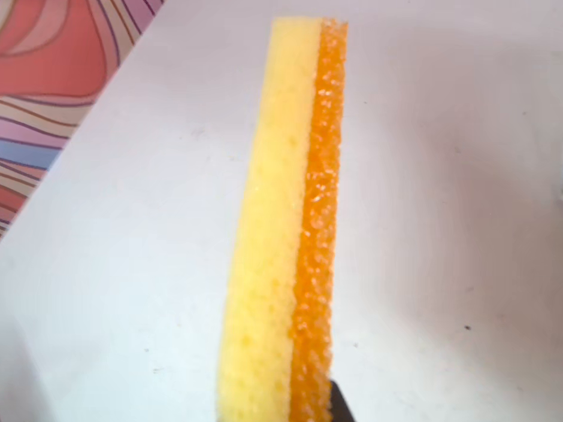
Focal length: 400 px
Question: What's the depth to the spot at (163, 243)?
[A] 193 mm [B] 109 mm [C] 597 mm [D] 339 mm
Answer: D

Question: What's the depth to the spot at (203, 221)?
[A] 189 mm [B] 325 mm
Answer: B

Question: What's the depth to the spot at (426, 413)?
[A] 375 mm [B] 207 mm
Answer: B

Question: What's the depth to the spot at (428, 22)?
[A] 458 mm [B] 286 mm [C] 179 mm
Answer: B

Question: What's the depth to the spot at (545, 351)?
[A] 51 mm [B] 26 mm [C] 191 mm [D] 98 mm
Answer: C

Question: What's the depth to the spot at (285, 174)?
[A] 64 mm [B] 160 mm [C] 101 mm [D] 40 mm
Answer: C

